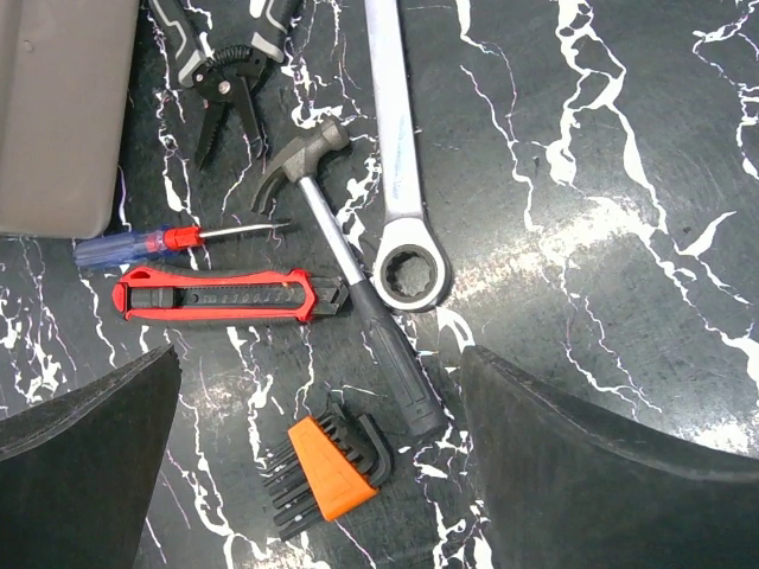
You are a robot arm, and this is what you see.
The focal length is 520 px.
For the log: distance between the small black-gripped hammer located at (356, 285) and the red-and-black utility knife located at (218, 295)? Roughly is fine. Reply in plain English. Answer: About 0.08 meters, straight-line.
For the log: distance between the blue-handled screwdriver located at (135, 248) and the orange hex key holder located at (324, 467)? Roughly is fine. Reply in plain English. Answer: About 0.17 meters, straight-line.
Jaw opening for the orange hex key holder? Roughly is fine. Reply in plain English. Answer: roughly 0.05 meters
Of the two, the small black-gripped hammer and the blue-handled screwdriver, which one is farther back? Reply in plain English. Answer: The blue-handled screwdriver, by depth.
